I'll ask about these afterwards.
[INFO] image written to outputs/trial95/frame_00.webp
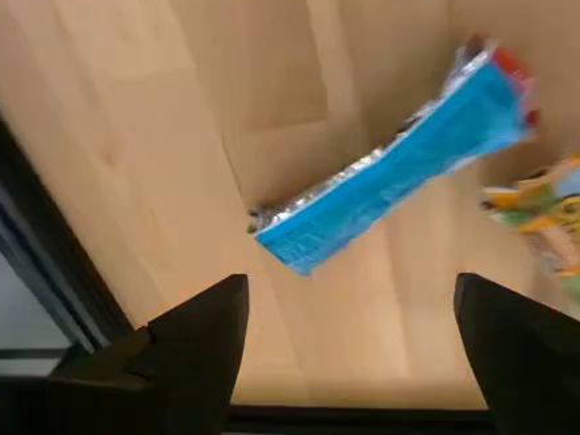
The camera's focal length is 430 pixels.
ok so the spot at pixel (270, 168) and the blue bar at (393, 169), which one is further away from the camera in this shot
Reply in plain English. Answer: The spot at pixel (270, 168) is more distant.
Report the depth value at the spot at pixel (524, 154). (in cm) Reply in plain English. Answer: Somewhere near 15.7 centimetres.
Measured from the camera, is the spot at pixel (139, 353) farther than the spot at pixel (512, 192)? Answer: No
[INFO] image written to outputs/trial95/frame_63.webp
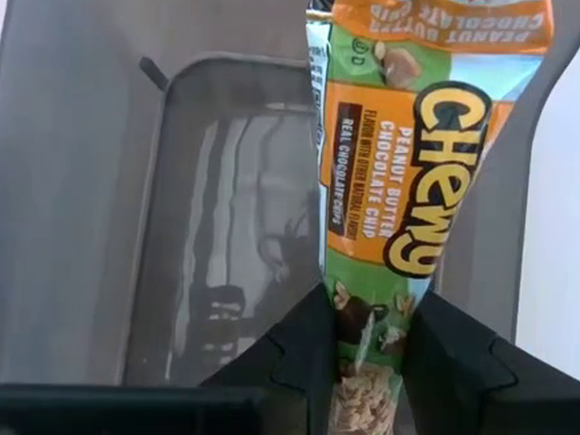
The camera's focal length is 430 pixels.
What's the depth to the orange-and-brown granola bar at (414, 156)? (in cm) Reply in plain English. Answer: 6.4 centimetres, roughly.
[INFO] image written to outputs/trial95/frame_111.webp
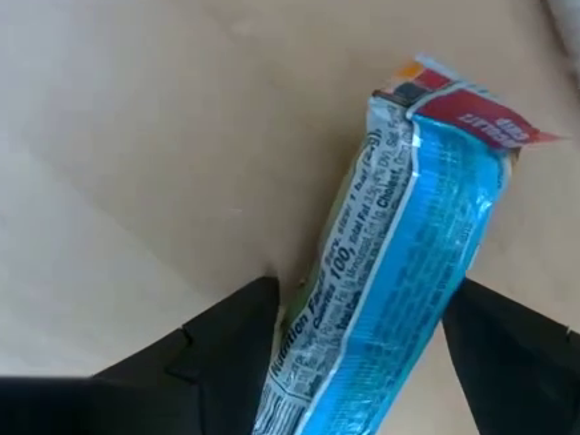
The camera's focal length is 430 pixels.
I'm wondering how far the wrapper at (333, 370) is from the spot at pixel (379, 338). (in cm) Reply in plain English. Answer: My estimate is 1.2 centimetres.
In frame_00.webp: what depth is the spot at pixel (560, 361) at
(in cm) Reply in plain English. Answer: I'd estimate 6.6 centimetres.
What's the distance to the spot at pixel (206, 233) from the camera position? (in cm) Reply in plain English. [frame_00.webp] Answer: Looks like 20.8 centimetres.
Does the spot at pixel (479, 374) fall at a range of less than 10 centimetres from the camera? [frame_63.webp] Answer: Yes
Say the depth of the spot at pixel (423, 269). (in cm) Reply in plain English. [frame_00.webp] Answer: Roughly 19.2 centimetres from the viewpoint.
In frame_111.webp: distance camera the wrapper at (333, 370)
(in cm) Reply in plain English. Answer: Roughly 9.1 centimetres from the viewpoint.
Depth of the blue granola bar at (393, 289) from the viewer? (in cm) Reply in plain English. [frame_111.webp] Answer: Somewhere near 8.5 centimetres.
